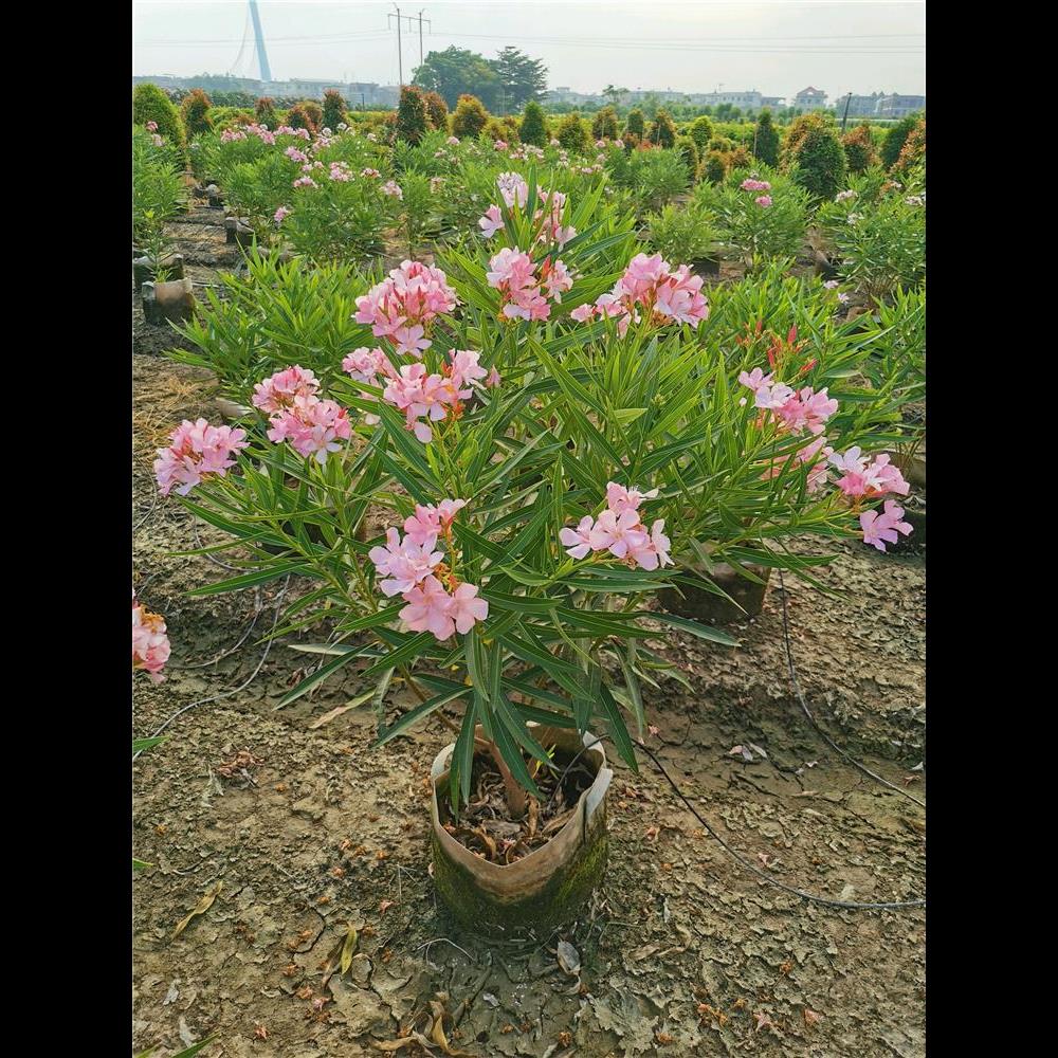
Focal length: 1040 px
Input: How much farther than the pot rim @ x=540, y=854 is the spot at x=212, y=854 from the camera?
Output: Just about 0.8 feet.
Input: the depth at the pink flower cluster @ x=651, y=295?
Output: Close to 5.1 feet.
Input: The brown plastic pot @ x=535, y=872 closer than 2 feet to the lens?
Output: no
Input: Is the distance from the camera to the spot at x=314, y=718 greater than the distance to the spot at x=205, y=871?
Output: yes
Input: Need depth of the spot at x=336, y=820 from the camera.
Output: It's roughly 6.0 feet from the lens.
